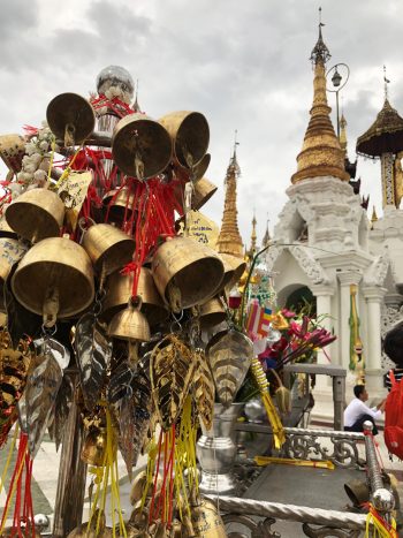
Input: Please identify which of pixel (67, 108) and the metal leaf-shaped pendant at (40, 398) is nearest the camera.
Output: metal leaf-shaped pendant at (40, 398)
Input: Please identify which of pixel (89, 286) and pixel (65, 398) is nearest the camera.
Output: pixel (89, 286)
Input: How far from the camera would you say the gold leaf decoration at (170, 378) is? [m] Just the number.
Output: 0.494
